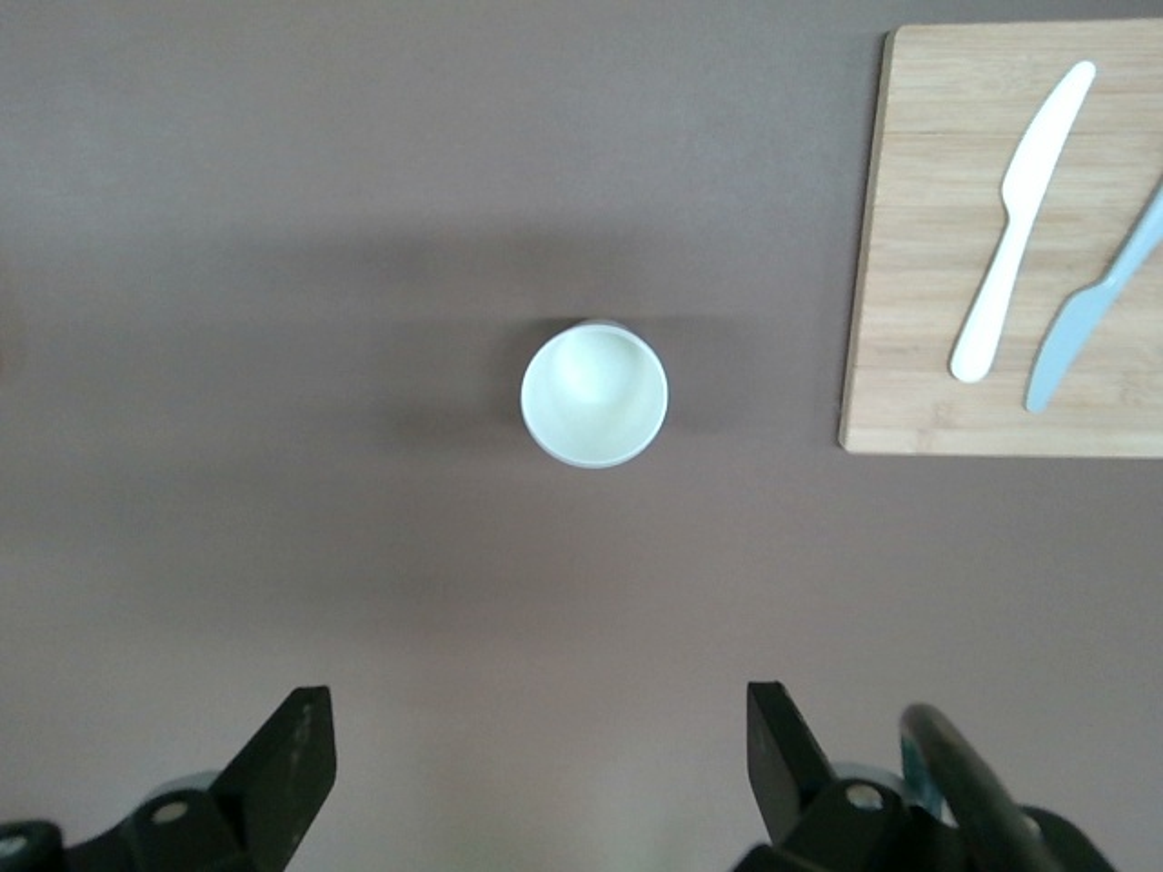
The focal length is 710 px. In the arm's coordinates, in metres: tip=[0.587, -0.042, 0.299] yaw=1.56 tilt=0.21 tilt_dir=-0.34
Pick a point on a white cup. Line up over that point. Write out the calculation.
White cup: pixel (595, 380)
Spot straight below the gripper: (591, 410)
Offset right in the picture ≈ 0.002 m
Offset up in the picture ≈ 0.016 m
Picture right, in the arm's axes = (cos(yaw), sin(yaw)) = (cos(1.56), sin(1.56)) = (0.011, 1.000)
Picture up, in the arm's axes = (-sin(yaw), cos(yaw)) = (-1.000, 0.011)
Move = offset right × picture right + offset up × picture up = 0.002 × (0.011, 1.000) + 0.016 × (-1.000, 0.011) = (-0.016, 0.002) m
Target = tip + move = (0.587, -0.042) + (-0.016, 0.002) = (0.571, -0.040) m
Distance to move = √((-0.016)² + 0.002²) = 0.016 m
Lined up before moving (within 0.02 m)? 0.016 < 0.02, so yes
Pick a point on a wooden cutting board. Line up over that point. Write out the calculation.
Wooden cutting board: pixel (964, 86)
Spot straight below the gripper: (591, 410)
Offset right in the picture ≈ 0.197 m
Offset up in the picture ≈ 0.169 m
Picture right, in the arm's axes = (cos(yaw), sin(yaw)) = (cos(1.56), sin(1.56)) = (0.011, 1.000)
Picture up, in the arm's axes = (-sin(yaw), cos(yaw)) = (-1.000, 0.011)
Move = offset right × picture right + offset up × picture up = 0.197 × (0.011, 1.000) + 0.169 × (-1.000, 0.011) = (-0.167, 0.199) m
Target = tip + move = (0.587, -0.042) + (-0.167, 0.199) = (0.420, 0.157) m
Distance to move = √((-0.167)² + 0.199²) = 0.260 m
Lined up before moving (within 0.02 m)? 0.260 ≥ 0.02, so no
